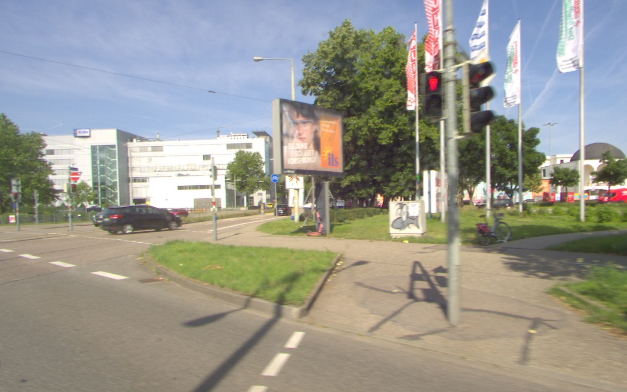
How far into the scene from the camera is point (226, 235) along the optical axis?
64.2ft

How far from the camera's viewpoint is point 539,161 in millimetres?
30297

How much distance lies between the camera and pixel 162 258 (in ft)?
32.2

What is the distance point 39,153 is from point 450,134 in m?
72.7

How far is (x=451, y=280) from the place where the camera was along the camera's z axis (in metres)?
7.02

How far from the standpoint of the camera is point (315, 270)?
7.22 meters

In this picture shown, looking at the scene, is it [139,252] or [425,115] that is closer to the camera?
[425,115]

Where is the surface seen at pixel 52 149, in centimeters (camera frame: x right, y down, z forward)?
(-4040, -683, 6152)

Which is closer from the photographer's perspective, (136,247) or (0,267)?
(0,267)

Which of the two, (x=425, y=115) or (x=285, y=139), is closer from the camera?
(x=425, y=115)

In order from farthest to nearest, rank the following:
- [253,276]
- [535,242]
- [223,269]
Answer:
[535,242] → [223,269] → [253,276]

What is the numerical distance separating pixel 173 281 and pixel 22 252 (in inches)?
366

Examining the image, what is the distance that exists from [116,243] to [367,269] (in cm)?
1233

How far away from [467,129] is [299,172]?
36.8ft

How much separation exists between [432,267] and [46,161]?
71286mm

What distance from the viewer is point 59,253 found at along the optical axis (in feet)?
44.3

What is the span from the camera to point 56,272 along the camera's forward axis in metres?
9.55

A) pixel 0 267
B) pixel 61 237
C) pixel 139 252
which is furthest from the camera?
pixel 61 237

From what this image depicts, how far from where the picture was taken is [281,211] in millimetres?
48540

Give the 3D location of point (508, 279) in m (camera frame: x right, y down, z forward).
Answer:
(3.70, 1.53, 6.92)

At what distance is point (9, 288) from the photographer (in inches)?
303

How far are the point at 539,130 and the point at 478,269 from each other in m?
29.9

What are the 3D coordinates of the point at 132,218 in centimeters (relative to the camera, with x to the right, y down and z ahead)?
(-1015, 125, 2190)
